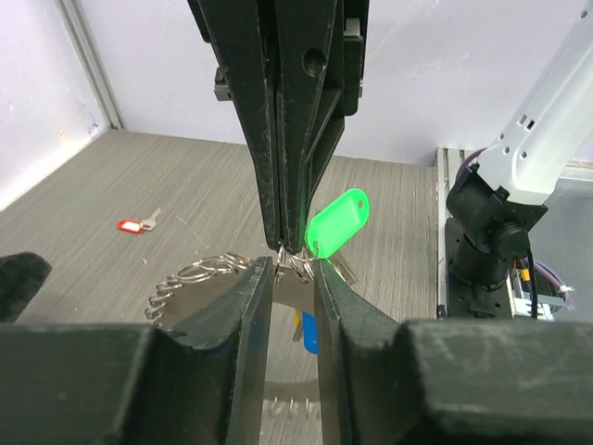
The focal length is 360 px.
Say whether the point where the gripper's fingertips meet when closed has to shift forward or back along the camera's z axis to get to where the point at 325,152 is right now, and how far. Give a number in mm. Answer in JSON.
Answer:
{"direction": "forward", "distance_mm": 37}

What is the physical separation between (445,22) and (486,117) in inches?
7.22

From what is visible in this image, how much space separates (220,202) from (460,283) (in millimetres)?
382

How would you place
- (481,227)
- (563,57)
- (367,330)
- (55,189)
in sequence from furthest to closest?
(55,189) > (481,227) > (563,57) > (367,330)

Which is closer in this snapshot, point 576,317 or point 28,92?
point 576,317

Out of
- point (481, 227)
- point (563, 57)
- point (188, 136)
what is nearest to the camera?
point (563, 57)

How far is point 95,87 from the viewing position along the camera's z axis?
789 millimetres

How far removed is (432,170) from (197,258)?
17.07 inches

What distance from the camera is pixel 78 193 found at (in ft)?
2.10

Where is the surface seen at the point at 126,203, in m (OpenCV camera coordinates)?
(-0.289, -0.035, 0.614)

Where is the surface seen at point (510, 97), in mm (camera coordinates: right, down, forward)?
(366, -216, 613)

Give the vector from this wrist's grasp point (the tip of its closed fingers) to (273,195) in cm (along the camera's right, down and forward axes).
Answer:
(-0.7, -2.9, 0.4)

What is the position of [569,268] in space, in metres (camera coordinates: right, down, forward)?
(0.360, 0.058, 0.473)

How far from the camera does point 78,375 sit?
3.1 cm

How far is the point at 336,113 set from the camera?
18.7cm

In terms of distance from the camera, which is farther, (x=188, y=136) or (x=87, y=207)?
(x=188, y=136)

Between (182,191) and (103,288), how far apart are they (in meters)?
0.22

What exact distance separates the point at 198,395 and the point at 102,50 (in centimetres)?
88.5

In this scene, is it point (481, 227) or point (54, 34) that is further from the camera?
point (54, 34)

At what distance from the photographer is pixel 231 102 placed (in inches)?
29.54

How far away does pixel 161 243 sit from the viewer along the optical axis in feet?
1.77

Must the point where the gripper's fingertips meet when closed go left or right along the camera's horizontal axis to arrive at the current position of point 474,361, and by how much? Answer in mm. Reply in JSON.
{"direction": "right", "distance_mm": 18}

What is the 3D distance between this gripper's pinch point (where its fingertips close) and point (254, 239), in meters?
0.40

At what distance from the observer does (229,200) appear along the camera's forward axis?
0.61 meters

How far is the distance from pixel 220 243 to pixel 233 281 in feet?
1.23

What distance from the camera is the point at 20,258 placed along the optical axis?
0.38m

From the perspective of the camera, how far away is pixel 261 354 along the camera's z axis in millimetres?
109
